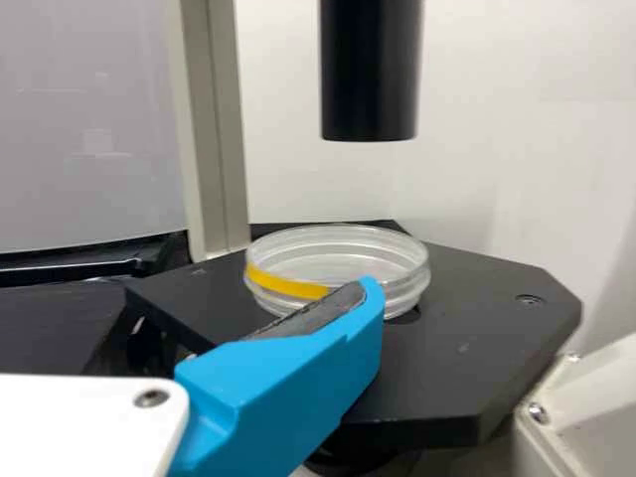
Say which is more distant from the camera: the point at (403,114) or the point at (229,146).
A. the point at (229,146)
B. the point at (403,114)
A.

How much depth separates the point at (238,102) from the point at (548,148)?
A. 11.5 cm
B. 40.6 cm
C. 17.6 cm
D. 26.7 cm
C.

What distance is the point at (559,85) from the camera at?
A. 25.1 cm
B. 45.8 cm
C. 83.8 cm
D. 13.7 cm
B.

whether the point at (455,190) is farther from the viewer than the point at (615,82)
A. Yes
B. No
A.

